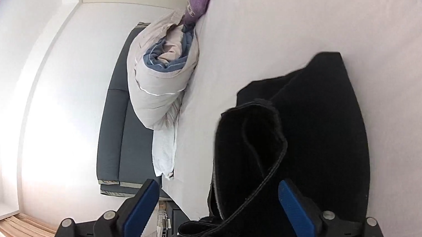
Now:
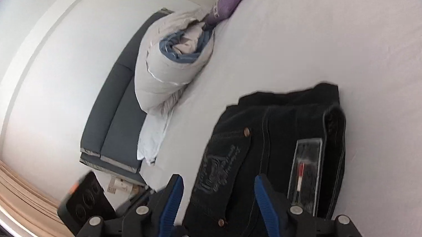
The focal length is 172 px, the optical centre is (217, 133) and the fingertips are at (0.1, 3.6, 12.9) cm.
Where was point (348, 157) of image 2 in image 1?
[371, 135]
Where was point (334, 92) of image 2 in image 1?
[337, 60]
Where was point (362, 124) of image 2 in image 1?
[380, 91]
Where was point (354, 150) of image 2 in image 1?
[377, 125]
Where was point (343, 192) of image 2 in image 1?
[373, 180]
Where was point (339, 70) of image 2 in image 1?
[337, 34]
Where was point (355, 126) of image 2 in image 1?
[372, 96]
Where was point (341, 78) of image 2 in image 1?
[341, 43]
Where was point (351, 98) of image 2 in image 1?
[358, 63]
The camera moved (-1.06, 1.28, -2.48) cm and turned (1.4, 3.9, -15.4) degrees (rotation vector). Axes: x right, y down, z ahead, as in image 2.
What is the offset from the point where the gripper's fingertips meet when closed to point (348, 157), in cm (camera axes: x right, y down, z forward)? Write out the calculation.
Match in image 1: (371, 135)
Lens distortion: too large to triangulate
Depth by eye: about 12.9 cm
Right of the camera: about 12.7 cm
Down from the camera: about 2.4 cm
From the fingertips = (right, down, depth) - fingertips = (12.7, 2.4, 12.9) - (0.1, 3.6, 12.9) = (12.6, -1.2, 0.0) cm
Between the fingers? no
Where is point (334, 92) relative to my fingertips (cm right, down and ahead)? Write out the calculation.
Match in image 1: (337, 60)
Lens distortion: too large to triangulate
Depth by eye: about 15.4 cm
Right of the camera: about 13.1 cm
Down from the camera: about -4.5 cm
From the fingertips = (right, down, depth) - fingertips = (13.1, -4.5, 15.4) - (0.1, 3.6, 12.9) = (13.0, -8.1, 2.5) cm
Between the fingers? no
